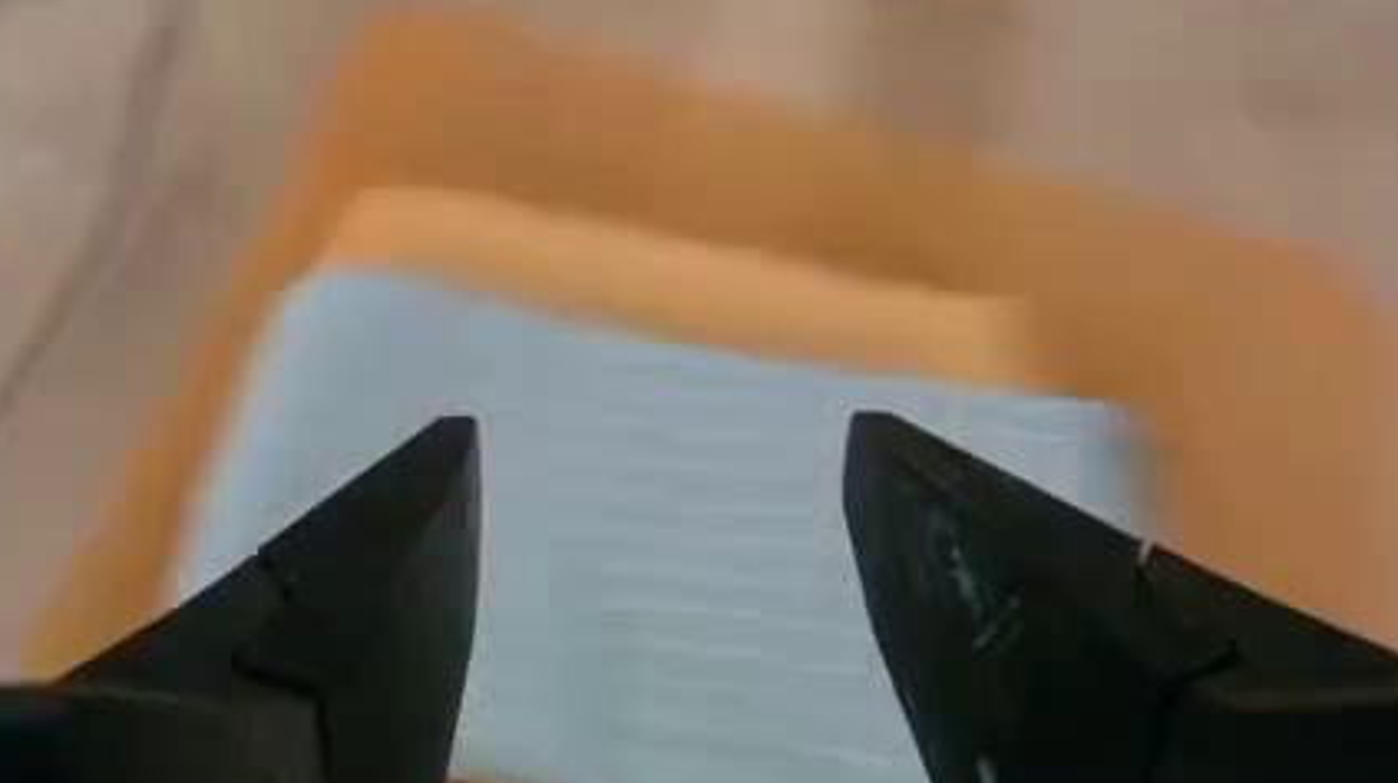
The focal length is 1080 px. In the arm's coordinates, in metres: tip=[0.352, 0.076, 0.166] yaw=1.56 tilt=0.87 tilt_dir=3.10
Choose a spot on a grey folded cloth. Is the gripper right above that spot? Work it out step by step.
Grey folded cloth: at (646, 520)
Spot straight below the gripper: (598, 641)
Offset right in the image ~ 0.011 m
Offset up in the image ~ 0.024 m
Image right, in the arm's axes = (cos(yaw), sin(yaw)) = (cos(1.56), sin(1.56)) = (0.011, 1.000)
Image up, in the arm's axes = (-sin(yaw), cos(yaw)) = (-1.000, 0.011)
Move = offset right * image right + offset up * image up = 0.011 * (0.011, 1.000) + 0.024 * (-1.000, 0.011) = (-0.024, 0.011) m
New position = tip + move = (0.352, 0.076) + (-0.024, 0.011) = (0.328, 0.087) m
Length of the move = sqrt((-0.024)**2 + 0.011**2) = 0.026 m
Lined up (within 0.02 m)? 0.026 >= 0.02, so no
